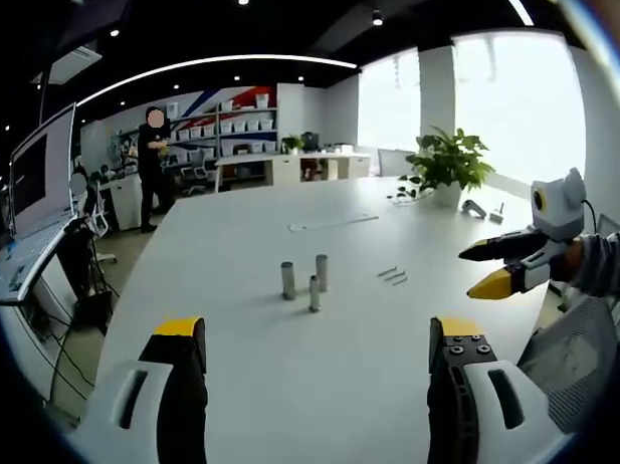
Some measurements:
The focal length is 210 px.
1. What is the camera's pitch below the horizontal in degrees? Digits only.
25
